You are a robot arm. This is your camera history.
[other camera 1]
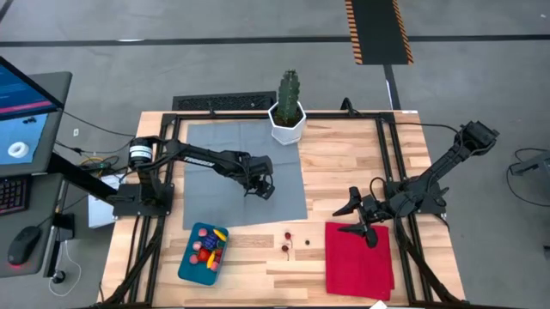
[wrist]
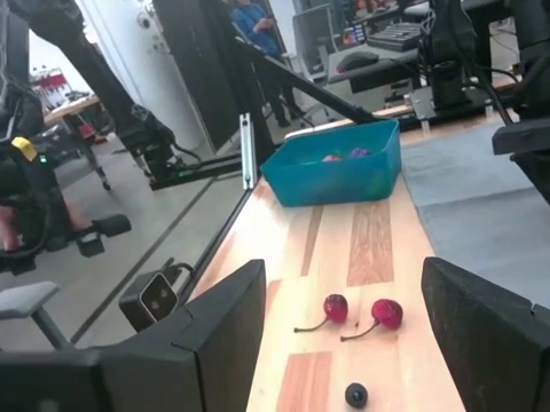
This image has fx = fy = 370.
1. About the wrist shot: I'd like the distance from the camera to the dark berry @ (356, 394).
24.7 centimetres
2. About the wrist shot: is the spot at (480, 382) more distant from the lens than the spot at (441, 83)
No
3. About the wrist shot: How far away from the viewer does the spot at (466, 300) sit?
7.7 centimetres
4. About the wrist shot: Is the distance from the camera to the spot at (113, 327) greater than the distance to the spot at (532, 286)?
Yes
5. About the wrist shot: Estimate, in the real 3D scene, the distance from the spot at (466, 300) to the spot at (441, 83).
64.5 centimetres
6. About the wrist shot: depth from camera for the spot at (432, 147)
56.7 centimetres
